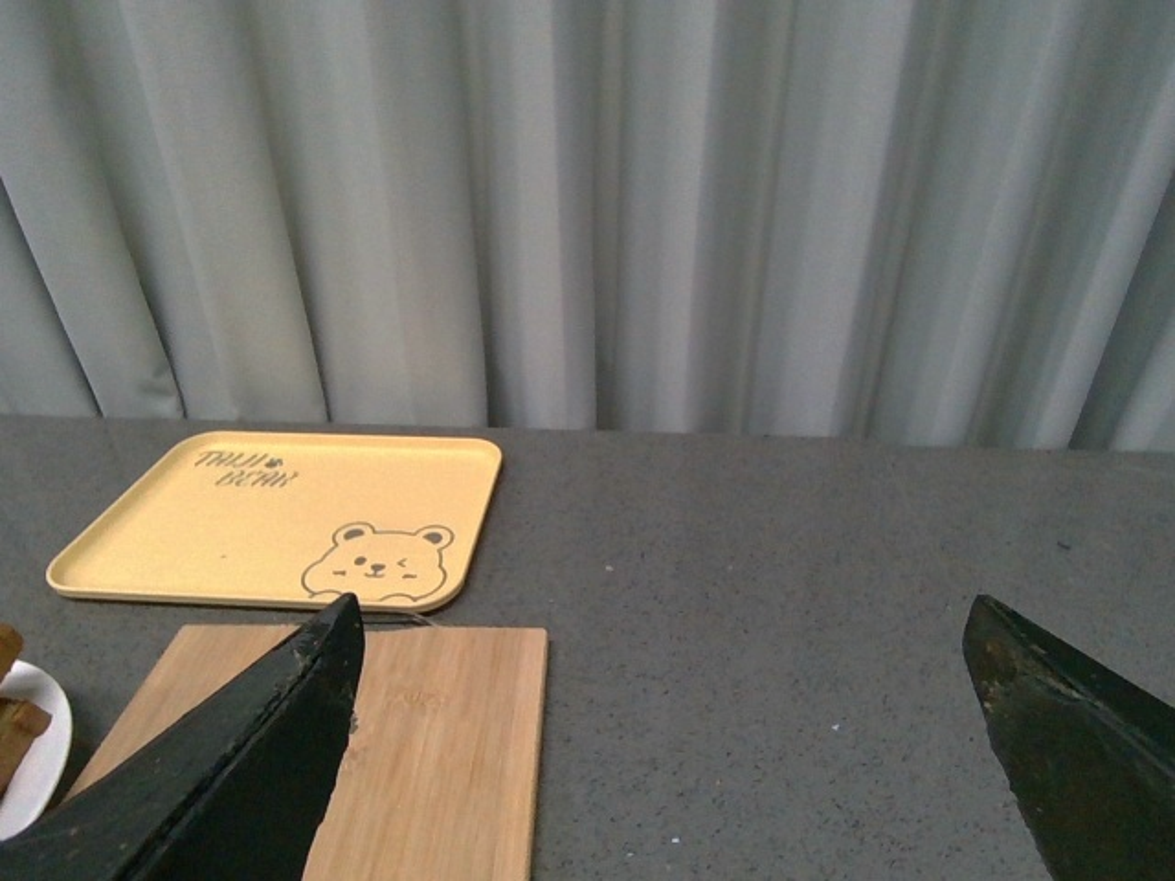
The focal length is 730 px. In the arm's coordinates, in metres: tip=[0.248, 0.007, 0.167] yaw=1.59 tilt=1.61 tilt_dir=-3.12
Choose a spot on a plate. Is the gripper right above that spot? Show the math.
Plate: pixel (39, 775)
Where the gripper would land: below the picture
Gap right in the picture: about -0.306 m
Gap up in the picture: about 0.178 m
Picture right, in the arm's axes = (cos(yaw), sin(yaw)) = (cos(1.59), sin(1.59)) = (-0.019, 1.000)
Picture up, in the arm's axes = (-sin(yaw), cos(yaw)) = (-1.000, -0.019)
Move = gap right * picture right + gap up * picture up = -0.306 * (-0.019, 1.000) + 0.178 * (-1.000, -0.019) = (-0.172, -0.309) m
New position = tip + move = (0.248, 0.007) + (-0.172, -0.309) = (0.076, -0.302) m
Length of the move = sqrt((-0.172)^2 + (-0.309)^2) = 0.354 m
Lined up (within 0.02 m)? 0.354 >= 0.02, so no
